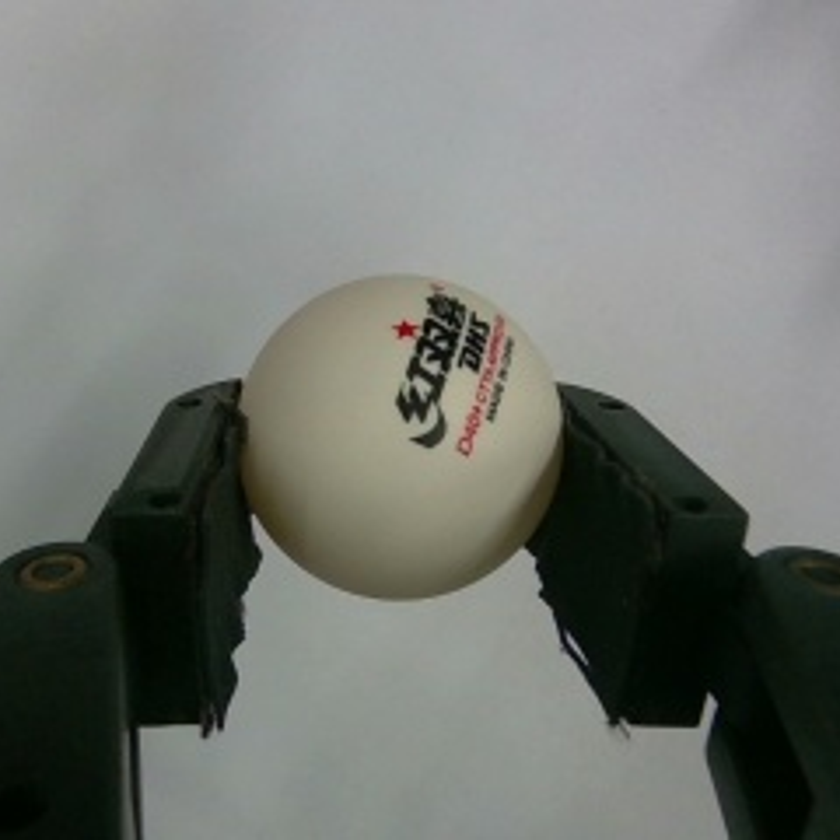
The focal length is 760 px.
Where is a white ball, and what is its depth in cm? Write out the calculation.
Pixel: (404, 432)
Edges: (246, 439), (561, 439)
Size in the image = 561 - 246 = 315 px
Real size ≈ 3.9 cm
Distance = focal length * real size / size in the image = 760 * 3.9 / 315 = 9.4 cm
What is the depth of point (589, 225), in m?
0.238
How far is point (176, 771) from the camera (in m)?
0.216
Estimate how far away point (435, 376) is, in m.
0.087
